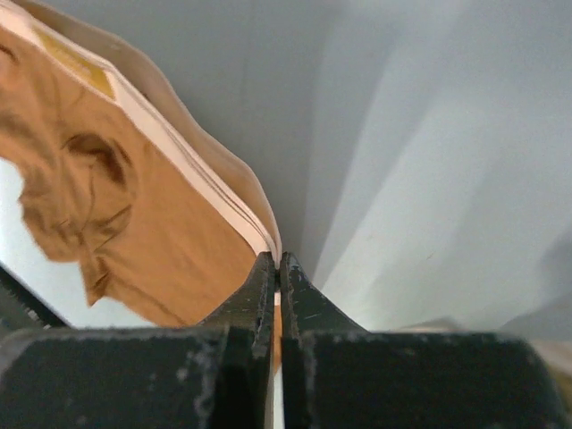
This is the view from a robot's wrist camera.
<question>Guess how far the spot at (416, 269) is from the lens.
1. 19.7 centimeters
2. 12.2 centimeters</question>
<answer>1</answer>
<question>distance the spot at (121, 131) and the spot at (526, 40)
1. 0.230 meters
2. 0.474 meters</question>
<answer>1</answer>
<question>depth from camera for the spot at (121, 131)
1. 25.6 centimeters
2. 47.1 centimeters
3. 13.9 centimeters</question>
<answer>1</answer>
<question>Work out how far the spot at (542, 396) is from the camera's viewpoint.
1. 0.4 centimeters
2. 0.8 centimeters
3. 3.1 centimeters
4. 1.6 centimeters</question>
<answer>3</answer>
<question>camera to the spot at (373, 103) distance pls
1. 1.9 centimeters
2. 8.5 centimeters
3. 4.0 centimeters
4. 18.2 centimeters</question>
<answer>4</answer>
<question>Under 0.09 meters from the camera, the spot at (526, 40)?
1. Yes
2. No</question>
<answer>2</answer>
